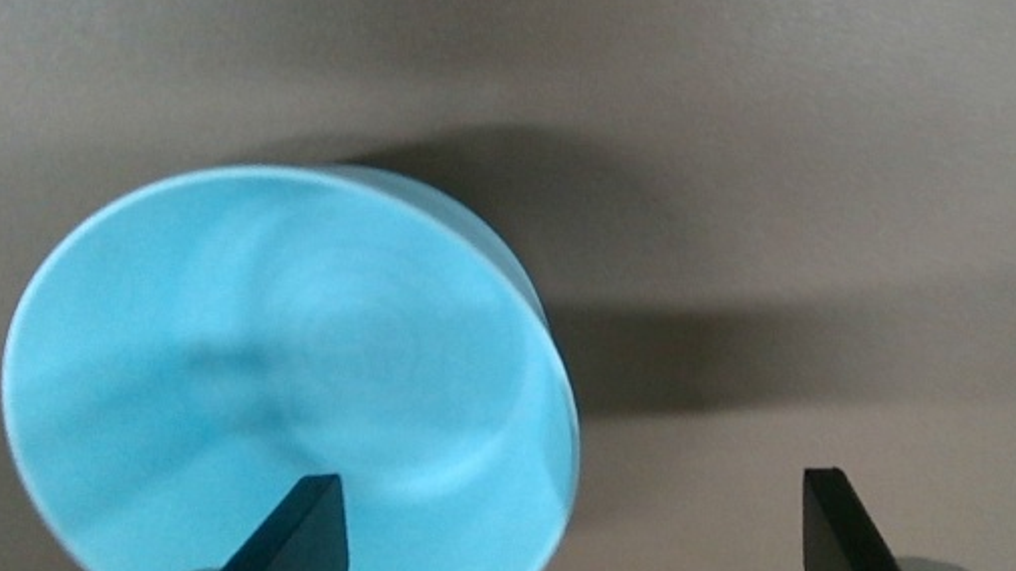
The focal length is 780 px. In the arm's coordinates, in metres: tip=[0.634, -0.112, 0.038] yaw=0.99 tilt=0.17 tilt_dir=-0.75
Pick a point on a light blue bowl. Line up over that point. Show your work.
Light blue bowl: at (244, 330)
Where the gripper would land: (578, 460)
Error right in the picture ≈ -0.089 m
Error up in the picture ≈ 0.017 m
Picture right, in the arm's axes = (cos(yaw), sin(yaw)) = (cos(0.99), sin(0.99)) = (0.549, 0.836)
Picture up, in the arm's axes = (-sin(yaw), cos(yaw)) = (-0.836, 0.549)
Move = error right * picture right + error up * picture up = -0.089 * (0.549, 0.836) + 0.017 * (-0.836, 0.549) = (-0.063, -0.065) m
Target = tip + move = (0.634, -0.112) + (-0.063, -0.065) = (0.571, -0.177) m
Distance to move = sqrt((-0.063)^2 + (-0.065)^2) = 0.091 m
Lined up before moving (within 0.02 m)? 0.091 >= 0.02, so no
